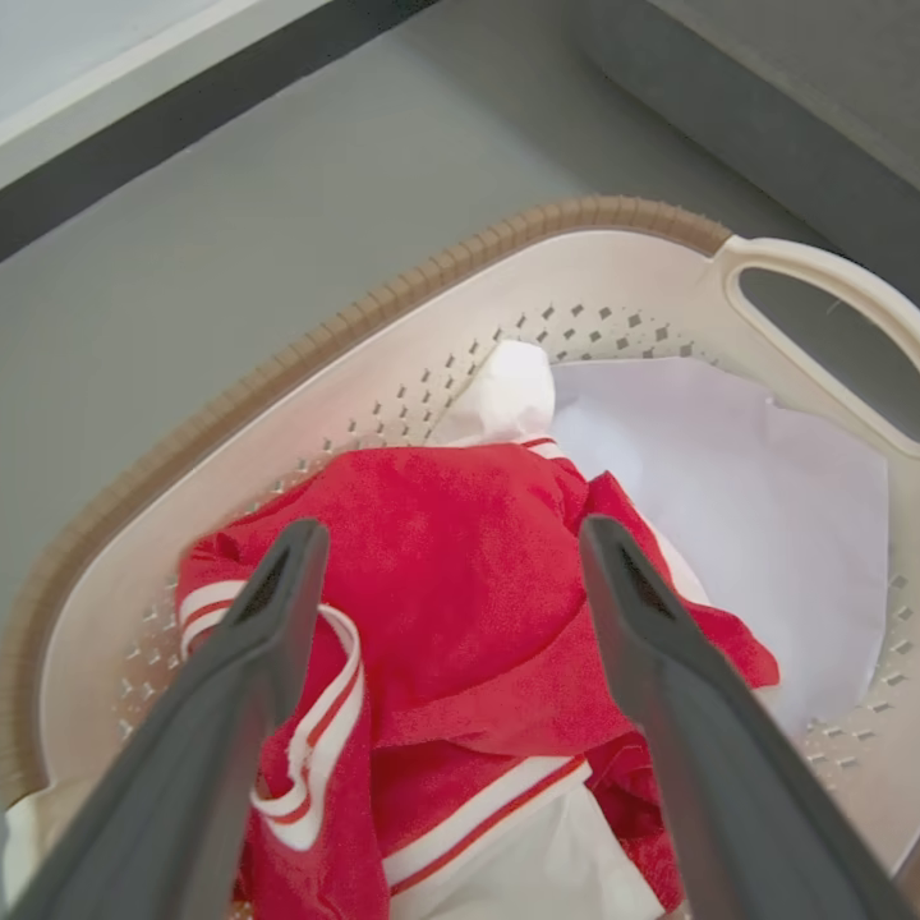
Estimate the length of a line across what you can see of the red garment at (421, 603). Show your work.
Actual size ≈ 15.0 cm
Endpoints: (413, 449), (436, 876)
Apparent size = √((436 − 413)² + (876 − 449)²) = 428 px
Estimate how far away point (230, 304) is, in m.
0.390
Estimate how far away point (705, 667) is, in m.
0.075
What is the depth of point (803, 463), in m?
0.254
